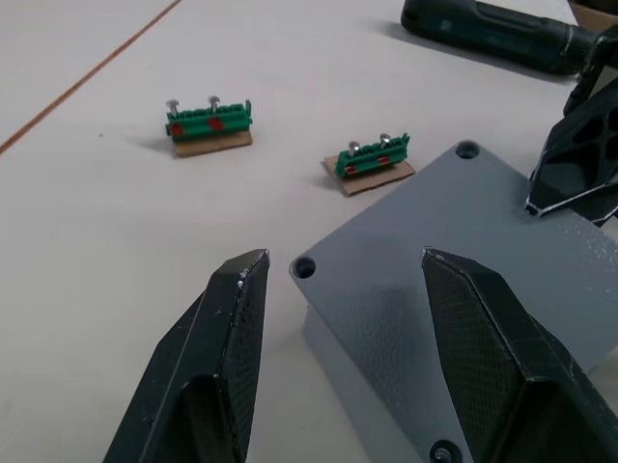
The range from the camera to the surface at (578, 139) is 119 mm.
The image puts the surface at (568, 277) at a depth of 110 mm.
From where the picture was taken, the surface at (593, 255) is about 111 mm away.
From the camera, the surface at (562, 32) is more distant than the surface at (404, 285) by 200 mm.
Looking through the camera, the surface at (519, 188) is about 124 mm away.
